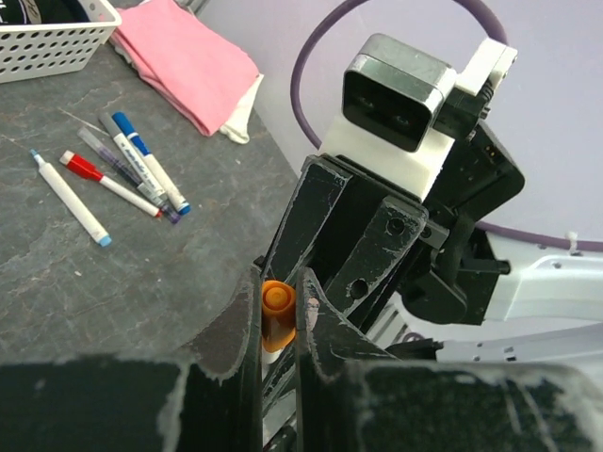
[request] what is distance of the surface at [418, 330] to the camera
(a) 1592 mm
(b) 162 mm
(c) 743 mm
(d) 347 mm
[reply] (c)
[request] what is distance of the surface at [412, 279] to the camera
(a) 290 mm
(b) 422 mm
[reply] (a)
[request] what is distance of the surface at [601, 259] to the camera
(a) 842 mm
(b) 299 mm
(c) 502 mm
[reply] (b)
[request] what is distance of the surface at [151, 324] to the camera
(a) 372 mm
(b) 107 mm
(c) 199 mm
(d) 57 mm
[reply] (a)
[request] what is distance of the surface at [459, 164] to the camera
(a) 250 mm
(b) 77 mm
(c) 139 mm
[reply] (a)
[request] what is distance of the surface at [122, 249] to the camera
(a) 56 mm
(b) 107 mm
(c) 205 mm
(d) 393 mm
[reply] (d)
